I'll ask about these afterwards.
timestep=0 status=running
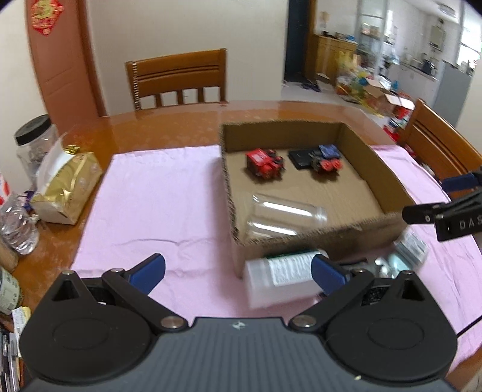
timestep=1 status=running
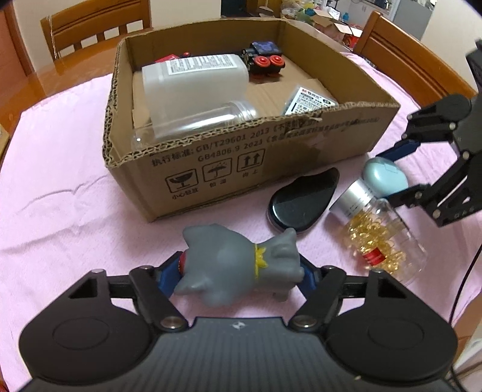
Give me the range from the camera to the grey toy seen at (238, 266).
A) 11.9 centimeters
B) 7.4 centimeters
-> A)
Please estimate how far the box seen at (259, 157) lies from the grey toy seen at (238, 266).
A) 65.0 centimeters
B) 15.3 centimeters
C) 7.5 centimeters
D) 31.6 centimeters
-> C)
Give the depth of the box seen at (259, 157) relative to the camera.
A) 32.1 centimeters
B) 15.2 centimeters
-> B)
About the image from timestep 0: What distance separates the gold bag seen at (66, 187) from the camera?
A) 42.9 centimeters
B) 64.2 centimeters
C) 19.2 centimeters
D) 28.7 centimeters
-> D)
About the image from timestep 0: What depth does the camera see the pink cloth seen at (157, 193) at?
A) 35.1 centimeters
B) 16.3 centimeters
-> A)
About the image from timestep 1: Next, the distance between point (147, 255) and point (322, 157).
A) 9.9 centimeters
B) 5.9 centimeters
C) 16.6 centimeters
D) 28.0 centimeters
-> C)
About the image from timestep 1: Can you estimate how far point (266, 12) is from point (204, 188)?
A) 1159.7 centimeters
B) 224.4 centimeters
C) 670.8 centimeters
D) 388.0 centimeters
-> D)
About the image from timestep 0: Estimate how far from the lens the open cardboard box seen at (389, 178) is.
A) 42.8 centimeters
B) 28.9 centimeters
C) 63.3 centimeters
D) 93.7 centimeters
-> B)
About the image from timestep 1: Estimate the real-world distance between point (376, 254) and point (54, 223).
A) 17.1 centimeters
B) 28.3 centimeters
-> B)
